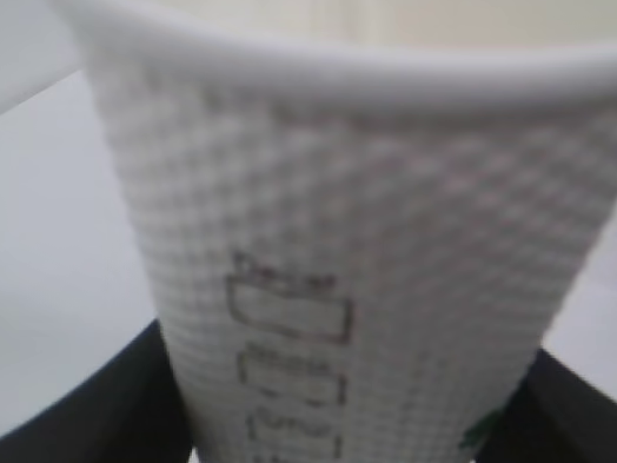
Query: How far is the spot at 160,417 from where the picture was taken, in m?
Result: about 0.097 meters
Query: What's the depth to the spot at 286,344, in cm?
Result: about 6.8 centimeters
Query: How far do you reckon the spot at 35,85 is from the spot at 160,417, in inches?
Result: about 24.0 inches
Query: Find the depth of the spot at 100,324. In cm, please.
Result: about 36.1 centimeters
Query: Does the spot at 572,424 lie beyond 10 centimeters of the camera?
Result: no
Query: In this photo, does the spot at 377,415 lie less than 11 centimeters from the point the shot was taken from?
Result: yes
